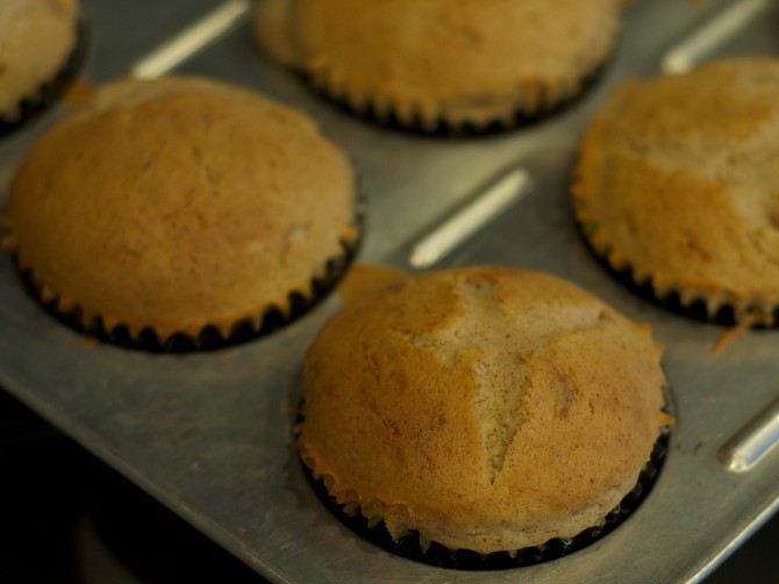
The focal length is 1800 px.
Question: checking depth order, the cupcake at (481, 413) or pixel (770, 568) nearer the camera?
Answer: the cupcake at (481, 413)

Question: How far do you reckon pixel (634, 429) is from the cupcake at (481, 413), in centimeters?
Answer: ~3.1 centimeters

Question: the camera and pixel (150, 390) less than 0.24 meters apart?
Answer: nope

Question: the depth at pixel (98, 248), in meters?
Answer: ~0.375 meters

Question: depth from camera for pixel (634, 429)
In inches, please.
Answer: ~13.8 inches

